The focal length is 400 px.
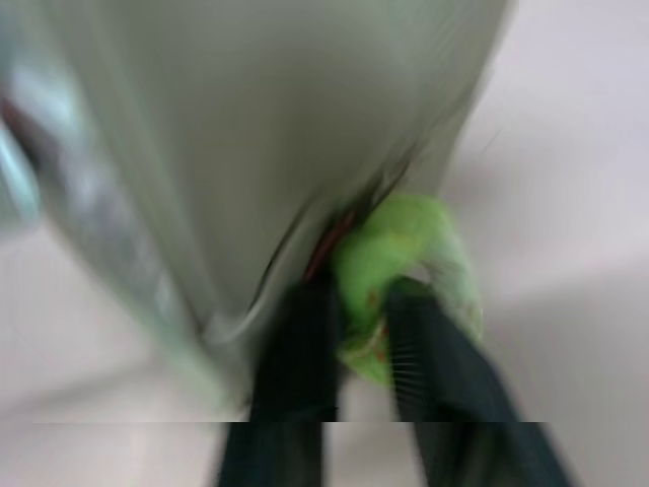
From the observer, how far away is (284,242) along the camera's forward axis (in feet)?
0.286

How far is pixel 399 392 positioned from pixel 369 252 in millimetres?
29

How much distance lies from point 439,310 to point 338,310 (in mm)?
20

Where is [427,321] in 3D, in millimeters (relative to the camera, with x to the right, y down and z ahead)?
(20, 15, 75)

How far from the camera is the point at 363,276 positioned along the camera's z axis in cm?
8.7

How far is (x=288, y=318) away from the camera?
78 mm

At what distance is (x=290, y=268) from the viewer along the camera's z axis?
92mm

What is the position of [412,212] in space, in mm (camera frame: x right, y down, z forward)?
(22, -7, 95)

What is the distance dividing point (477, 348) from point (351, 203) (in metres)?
0.042

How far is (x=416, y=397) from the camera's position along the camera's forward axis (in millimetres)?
69

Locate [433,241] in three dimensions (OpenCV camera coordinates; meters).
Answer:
(0.028, 0.000, 0.097)

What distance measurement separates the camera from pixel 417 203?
0.097m

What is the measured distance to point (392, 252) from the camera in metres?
0.088

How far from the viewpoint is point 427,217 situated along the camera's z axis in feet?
0.317

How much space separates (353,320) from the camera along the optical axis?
0.291 feet
